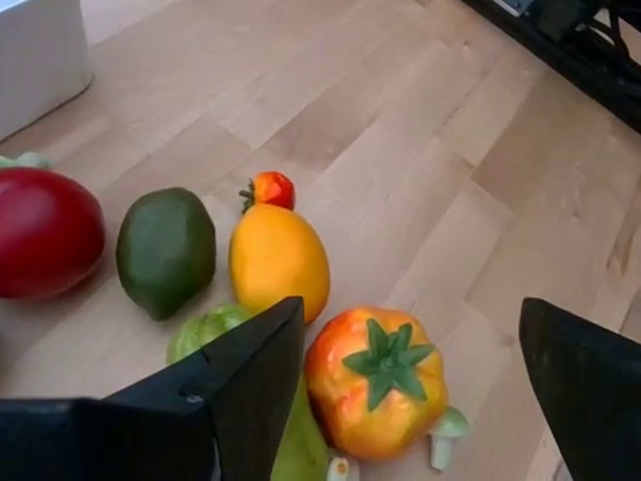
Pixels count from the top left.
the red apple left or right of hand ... Left.
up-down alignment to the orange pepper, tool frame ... Down: 8.2 centimeters.
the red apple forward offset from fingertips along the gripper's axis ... 9.4 centimeters.
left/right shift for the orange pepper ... Left: 0.3 centimeters.
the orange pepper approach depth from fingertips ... 8.3 centimeters.
